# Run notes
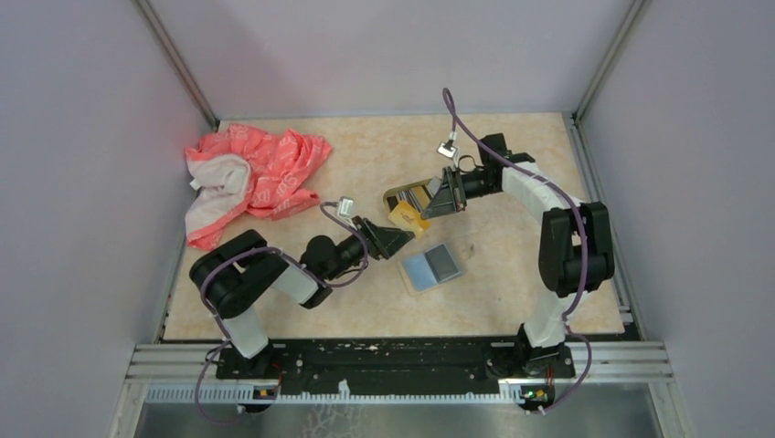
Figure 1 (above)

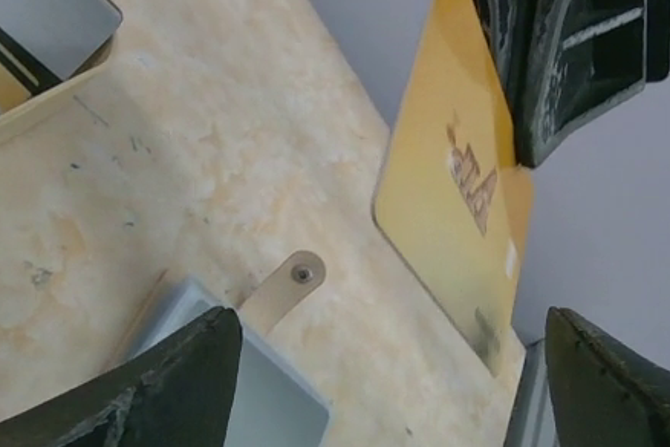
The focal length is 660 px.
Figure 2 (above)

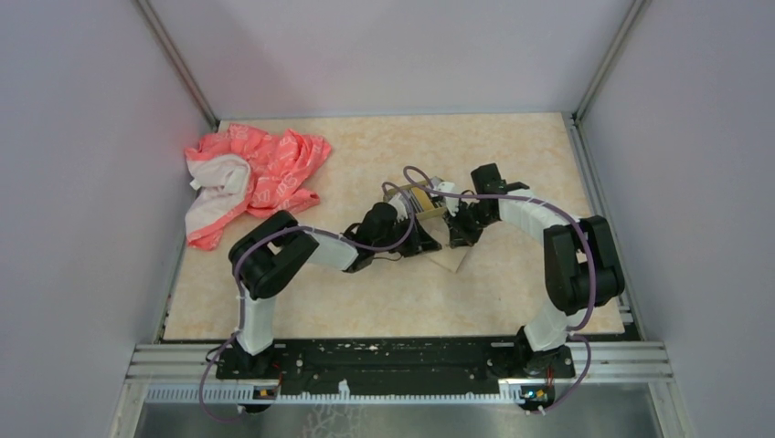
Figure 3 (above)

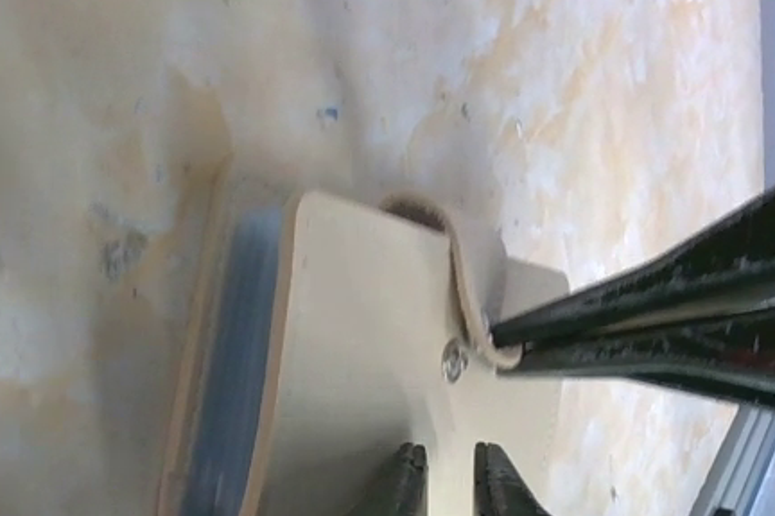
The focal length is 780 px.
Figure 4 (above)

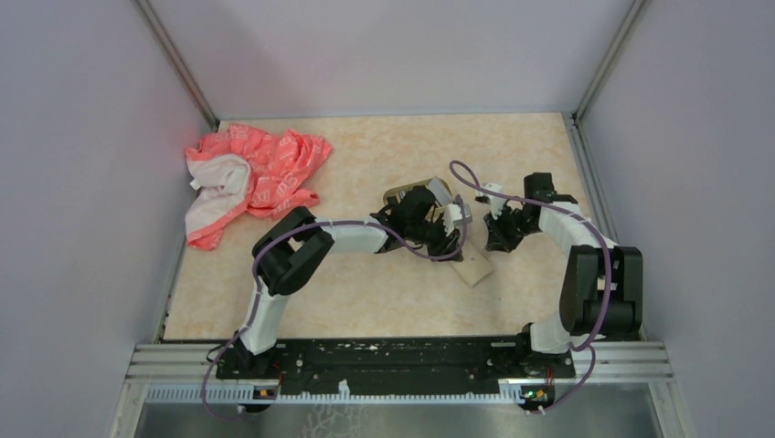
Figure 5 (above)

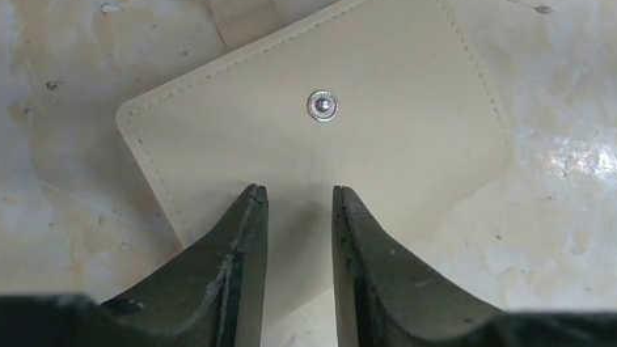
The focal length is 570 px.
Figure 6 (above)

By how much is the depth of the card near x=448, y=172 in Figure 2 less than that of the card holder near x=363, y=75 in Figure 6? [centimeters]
3.7 cm
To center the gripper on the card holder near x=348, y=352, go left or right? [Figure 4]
left
